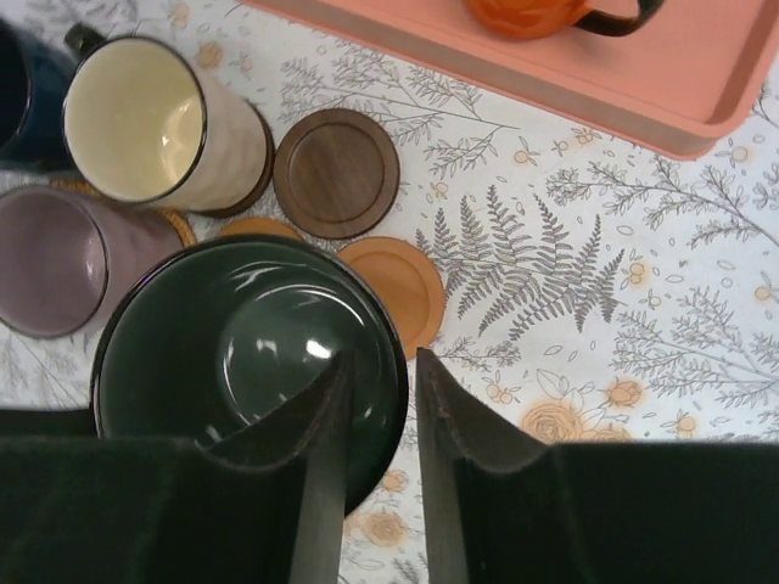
Which image half, right or left, should the arm drop a lid in so it shares a side with the cream cup seen at (134,116)?
[A] left [B] right
Answer:
A
Taking the cream cup seen at (134,116) as zero, is the gripper's sideways error toward the camera's left or right?
[A] right [B] left
Answer:
A
